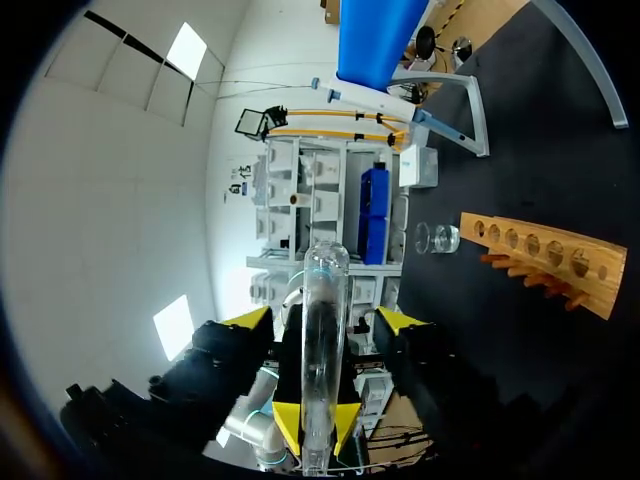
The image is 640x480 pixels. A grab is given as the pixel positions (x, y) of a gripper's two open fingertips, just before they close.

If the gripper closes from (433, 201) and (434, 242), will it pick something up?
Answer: No

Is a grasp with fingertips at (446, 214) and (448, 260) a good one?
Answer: No

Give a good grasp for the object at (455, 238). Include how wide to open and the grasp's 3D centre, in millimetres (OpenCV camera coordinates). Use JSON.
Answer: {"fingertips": [[431, 258], [433, 218]], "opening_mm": 84, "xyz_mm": [225, 9, 398]}

